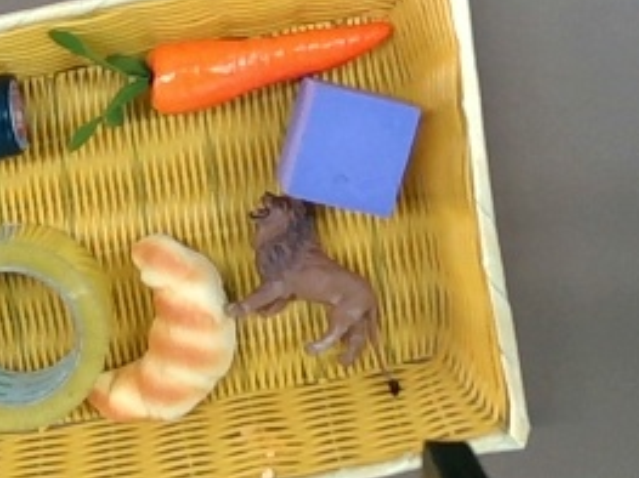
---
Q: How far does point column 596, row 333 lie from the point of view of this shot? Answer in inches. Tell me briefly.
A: It's roughly 23.9 in from the lens.
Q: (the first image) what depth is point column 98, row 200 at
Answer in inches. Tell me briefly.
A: Approximately 22.0 in.
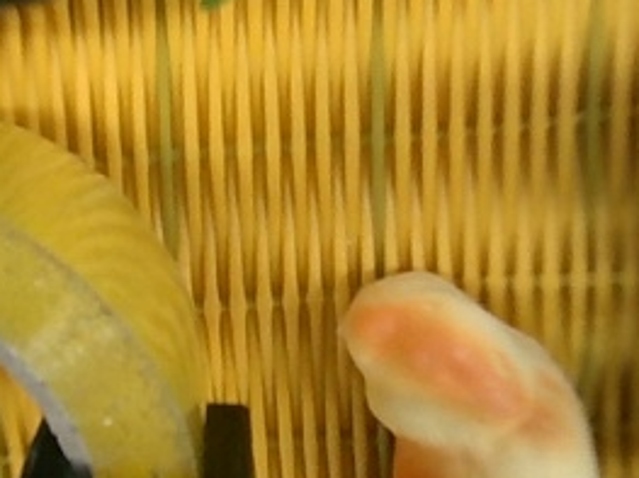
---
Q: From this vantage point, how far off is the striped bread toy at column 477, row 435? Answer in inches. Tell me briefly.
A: Roughly 7.4 in.
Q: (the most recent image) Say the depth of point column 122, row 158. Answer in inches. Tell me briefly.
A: Roughly 7.6 in from the viewpoint.
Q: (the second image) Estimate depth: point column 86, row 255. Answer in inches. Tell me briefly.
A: Looks like 5.1 in.
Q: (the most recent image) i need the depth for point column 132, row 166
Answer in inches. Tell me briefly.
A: Looks like 7.6 in.
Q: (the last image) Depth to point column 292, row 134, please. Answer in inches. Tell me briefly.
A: 7.6 in or so.
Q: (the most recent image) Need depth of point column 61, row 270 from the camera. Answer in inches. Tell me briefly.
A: That's 4.7 in.
